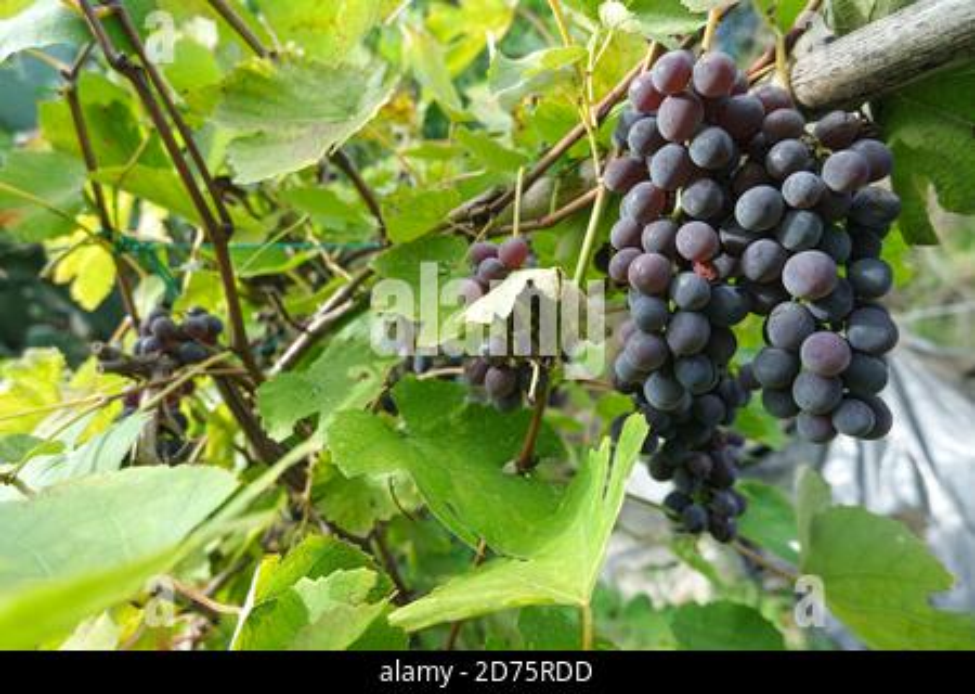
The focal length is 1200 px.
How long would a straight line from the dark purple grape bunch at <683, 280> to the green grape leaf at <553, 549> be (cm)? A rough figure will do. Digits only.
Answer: 11
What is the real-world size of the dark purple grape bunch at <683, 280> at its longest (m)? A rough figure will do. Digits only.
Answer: 0.19
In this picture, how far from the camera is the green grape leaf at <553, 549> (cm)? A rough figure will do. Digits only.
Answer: 45
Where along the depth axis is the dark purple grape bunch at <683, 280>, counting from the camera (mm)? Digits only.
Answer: 466
